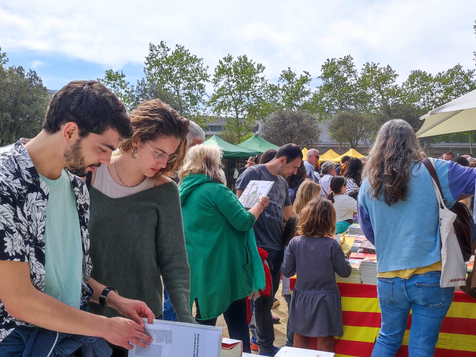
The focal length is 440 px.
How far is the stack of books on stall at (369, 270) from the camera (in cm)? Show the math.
Edges: (368, 259), (368, 284)
True span ≈ 16.1 cm
Span in the image = 284 − 259 = 25 px
Depth = focal length × true span / span in the image = 440 × 16.1 / 25 = 283.4 cm
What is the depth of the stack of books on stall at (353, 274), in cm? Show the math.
Edges: (335, 274), (360, 274)
True span ≈ 16.1 cm
Span in the image = 360 − 335 = 25 px
Depth = focal length × true span / span in the image = 440 × 16.1 / 25 = 283.4 cm
